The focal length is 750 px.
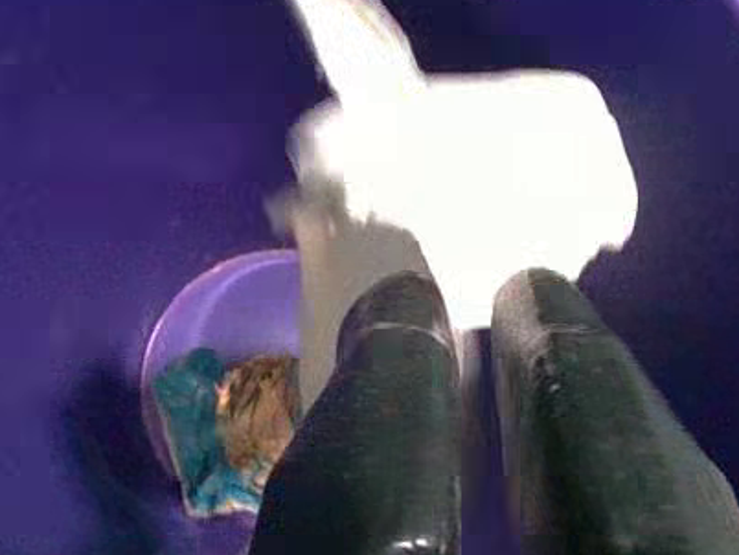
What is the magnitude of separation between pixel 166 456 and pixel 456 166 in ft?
0.962

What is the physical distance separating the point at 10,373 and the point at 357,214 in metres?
0.213

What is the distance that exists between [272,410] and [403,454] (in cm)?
32.6

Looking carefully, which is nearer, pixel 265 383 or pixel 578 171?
pixel 578 171

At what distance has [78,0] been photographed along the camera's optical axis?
0.751 feet

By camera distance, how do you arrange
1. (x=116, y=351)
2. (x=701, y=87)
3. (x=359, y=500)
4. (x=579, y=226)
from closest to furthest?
(x=359, y=500) → (x=579, y=226) → (x=701, y=87) → (x=116, y=351)

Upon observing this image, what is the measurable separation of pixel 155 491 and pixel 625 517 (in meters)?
0.326

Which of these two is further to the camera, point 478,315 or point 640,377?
point 478,315

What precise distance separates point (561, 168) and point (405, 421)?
0.088m

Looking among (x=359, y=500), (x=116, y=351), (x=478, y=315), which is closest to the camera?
(x=359, y=500)

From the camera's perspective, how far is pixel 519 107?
0.144m

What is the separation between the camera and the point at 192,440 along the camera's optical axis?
0.374 meters

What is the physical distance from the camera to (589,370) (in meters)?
0.069

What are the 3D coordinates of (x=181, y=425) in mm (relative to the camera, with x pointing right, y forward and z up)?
(-93, 375, -73)

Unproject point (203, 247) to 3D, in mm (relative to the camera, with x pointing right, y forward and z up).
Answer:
(-87, 395, 16)

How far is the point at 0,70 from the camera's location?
23.0cm

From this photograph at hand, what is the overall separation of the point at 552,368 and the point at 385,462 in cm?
2.0

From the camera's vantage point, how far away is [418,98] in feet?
0.428

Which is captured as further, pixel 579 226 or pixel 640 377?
pixel 579 226

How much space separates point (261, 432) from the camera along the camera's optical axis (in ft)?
1.235

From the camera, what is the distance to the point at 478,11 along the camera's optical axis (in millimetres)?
239

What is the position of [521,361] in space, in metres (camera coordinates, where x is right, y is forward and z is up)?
(0.015, 0.076, -0.008)

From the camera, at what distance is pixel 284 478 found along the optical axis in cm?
6.4
